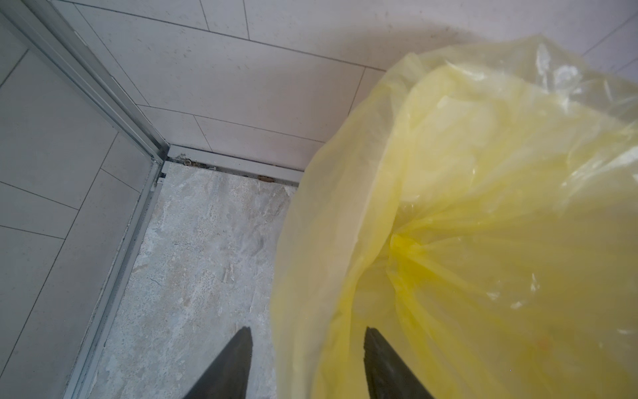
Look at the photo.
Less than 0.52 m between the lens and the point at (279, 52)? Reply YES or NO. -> YES
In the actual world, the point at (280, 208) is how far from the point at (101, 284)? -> around 0.282 m
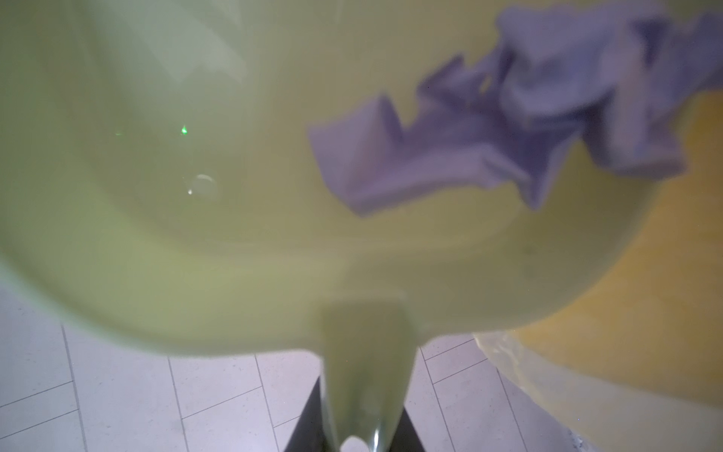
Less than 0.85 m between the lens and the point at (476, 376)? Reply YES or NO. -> YES
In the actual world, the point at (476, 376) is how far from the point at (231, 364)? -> around 0.401 m
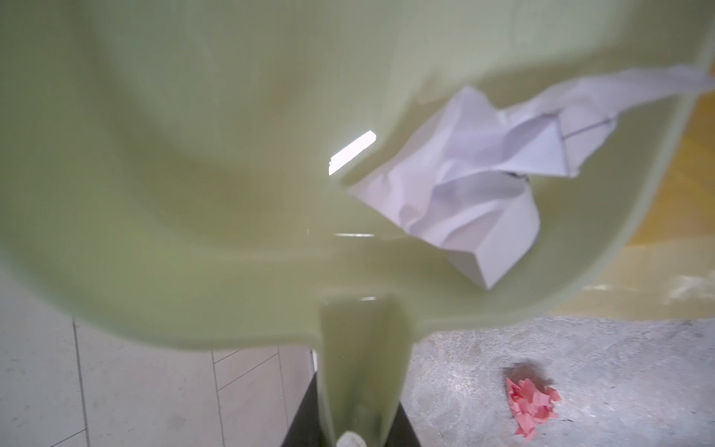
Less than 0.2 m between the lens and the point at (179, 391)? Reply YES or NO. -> NO
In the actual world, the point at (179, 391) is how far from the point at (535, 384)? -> around 0.445 m
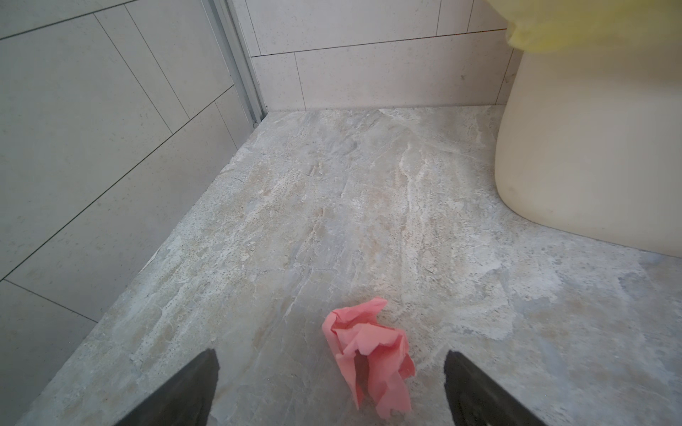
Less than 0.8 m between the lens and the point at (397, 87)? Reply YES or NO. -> YES
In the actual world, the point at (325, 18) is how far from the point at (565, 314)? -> around 0.411 m
